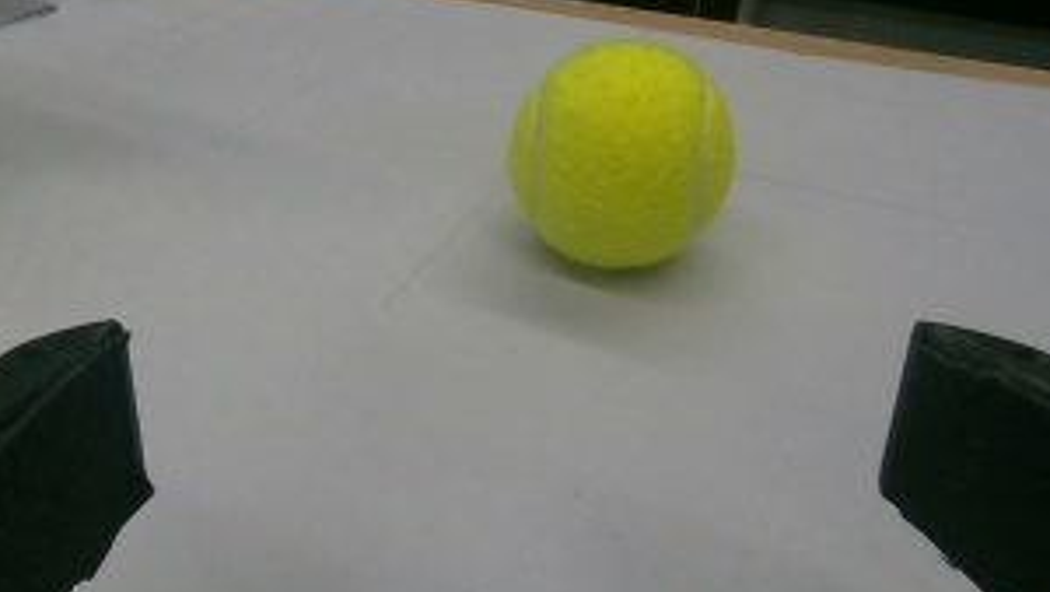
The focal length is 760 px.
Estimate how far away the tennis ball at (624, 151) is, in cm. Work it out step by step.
Actual size ≈ 6.0 cm
Edges: (543, 233), (701, 75)
Size in pixels = √((701 - 543)² + (233 - 75)²) = 223 px
Distance = focal length × actual size / size in pixels = 760 × 6.0 / 223 = 20.4 cm
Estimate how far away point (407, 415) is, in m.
0.190
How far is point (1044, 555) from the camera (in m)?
0.073
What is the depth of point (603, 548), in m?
0.160
